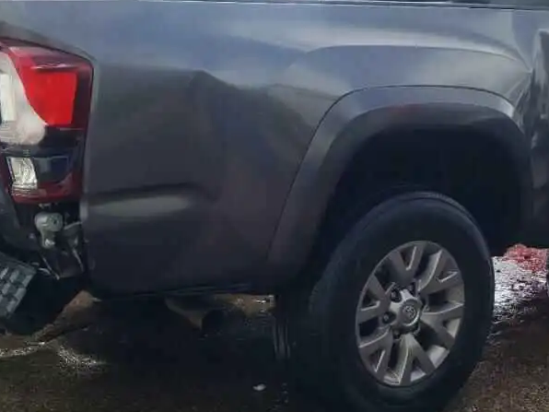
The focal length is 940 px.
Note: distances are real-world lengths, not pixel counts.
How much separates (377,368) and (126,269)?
94cm

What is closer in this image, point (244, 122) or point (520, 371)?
point (244, 122)

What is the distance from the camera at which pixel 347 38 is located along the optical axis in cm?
296

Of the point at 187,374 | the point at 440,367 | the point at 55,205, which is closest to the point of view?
the point at 55,205

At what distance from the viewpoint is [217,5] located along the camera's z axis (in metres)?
2.77

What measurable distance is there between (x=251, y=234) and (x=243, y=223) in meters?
0.05

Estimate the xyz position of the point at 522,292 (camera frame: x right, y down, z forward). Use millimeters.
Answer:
(1354, 473, 5031)

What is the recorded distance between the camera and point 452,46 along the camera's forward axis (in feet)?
10.5

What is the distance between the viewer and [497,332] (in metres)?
4.35

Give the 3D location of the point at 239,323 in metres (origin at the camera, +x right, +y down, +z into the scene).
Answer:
(-0.17, 0.56, 4.55)

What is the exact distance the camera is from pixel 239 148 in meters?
2.77

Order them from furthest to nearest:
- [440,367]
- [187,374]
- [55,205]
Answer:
1. [187,374]
2. [440,367]
3. [55,205]

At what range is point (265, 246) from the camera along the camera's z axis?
2883mm

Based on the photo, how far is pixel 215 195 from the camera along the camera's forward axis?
2.78 metres

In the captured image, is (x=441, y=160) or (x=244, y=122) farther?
(x=441, y=160)

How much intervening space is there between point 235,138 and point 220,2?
40cm

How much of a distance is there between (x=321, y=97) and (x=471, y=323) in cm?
104

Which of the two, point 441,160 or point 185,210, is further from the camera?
point 441,160

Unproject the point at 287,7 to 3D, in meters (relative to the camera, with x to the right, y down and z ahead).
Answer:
(0.04, -0.60, 2.86)

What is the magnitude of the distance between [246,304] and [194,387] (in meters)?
1.10

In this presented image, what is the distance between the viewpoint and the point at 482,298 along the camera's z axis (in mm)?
3332

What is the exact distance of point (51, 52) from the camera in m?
2.58

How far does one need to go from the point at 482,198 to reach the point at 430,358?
0.72m
